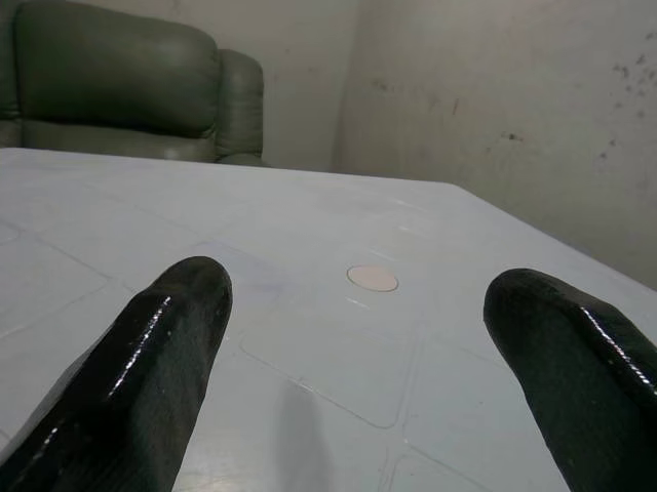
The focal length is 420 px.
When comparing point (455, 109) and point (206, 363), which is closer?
point (206, 363)

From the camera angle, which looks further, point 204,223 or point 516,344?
point 204,223

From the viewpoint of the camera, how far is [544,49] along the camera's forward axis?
86.8cm

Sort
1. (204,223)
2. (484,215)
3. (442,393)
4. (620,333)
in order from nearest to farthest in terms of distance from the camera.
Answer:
1. (620,333)
2. (442,393)
3. (204,223)
4. (484,215)

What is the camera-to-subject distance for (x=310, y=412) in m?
0.230

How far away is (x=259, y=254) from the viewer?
1.321ft

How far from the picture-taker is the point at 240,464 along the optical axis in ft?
0.631

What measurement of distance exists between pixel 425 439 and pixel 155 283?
19.5cm

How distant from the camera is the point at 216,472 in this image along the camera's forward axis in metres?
0.187

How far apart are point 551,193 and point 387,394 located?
2.475ft

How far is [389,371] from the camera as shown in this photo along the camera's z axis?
0.906ft

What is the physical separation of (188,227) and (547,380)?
40.1cm

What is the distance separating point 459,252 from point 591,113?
522 mm

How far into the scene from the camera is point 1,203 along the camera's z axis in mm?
402

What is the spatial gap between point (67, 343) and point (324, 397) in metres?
0.154

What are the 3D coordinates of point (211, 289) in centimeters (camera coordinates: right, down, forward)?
(-2.6, 0.9, 9.0)

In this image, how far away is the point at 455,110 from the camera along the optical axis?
3.589ft

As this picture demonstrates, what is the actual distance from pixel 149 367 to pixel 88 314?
0.251 meters

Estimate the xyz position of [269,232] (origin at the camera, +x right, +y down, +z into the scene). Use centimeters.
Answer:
(-6.9, -1.6, 46.0)

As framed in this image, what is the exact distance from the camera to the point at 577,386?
71 mm

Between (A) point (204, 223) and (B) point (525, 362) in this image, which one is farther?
(A) point (204, 223)

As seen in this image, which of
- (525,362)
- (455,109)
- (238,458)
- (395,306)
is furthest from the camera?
(455,109)

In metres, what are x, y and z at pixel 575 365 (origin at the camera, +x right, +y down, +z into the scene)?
(0.042, 0.020, 0.072)
